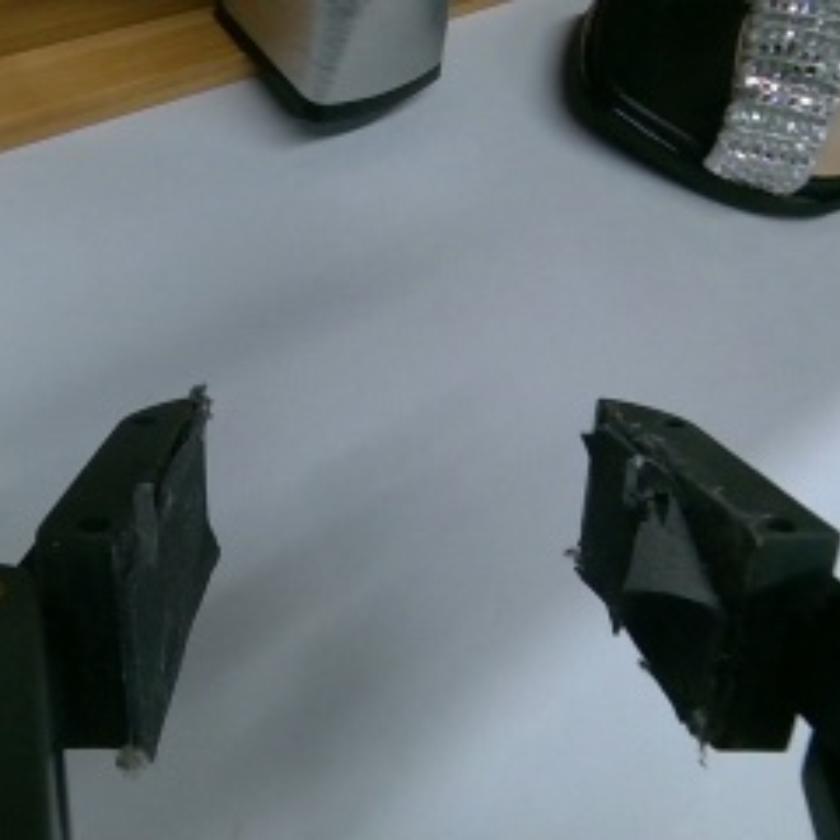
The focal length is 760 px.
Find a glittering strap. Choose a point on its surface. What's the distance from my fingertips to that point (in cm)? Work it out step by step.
Where the fingertips would meet: pixel (401, 470), depth ≈ 11.4 cm
Glittering strap: pixel (792, 89), depth ≈ 22.3 cm
Ahead = object depth - fingertip depth = 22.3 - 11.4 = 10.9 cm
Right of the fingertips ≈ 12.6 cm
Down from the fingertips ≈ -10.6 cm
Straight-line distance = sqrt(ahead^2 + right^2 + down^2) = sqrt(10.9^2 + 12.6^2 + (-10.6)^2) = 19.7 cm
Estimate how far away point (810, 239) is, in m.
0.256
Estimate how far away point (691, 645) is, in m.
0.079
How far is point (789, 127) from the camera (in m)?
0.225
